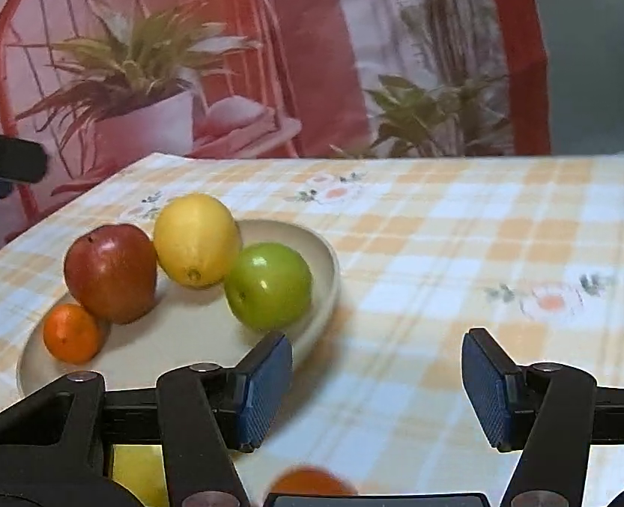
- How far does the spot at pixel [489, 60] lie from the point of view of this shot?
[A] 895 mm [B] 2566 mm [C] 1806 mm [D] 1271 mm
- A
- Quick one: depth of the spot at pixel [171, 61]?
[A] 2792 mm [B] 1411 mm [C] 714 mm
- C
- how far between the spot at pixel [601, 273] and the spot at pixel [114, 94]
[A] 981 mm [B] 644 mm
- B
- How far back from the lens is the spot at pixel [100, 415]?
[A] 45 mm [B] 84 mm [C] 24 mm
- B
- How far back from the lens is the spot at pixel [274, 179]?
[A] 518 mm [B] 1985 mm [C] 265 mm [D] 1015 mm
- A
